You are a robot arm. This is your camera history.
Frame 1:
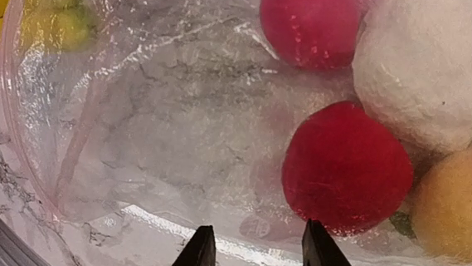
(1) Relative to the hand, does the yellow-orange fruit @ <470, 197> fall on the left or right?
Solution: right
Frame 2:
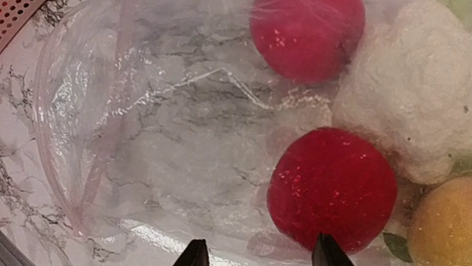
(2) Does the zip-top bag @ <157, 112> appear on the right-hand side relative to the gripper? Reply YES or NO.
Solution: NO
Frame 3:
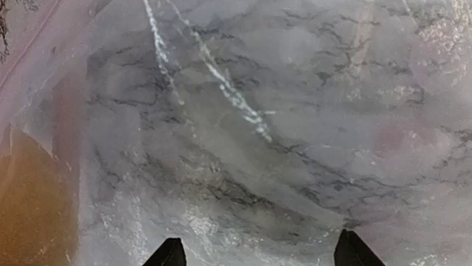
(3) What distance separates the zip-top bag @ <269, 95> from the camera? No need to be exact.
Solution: around 121 mm
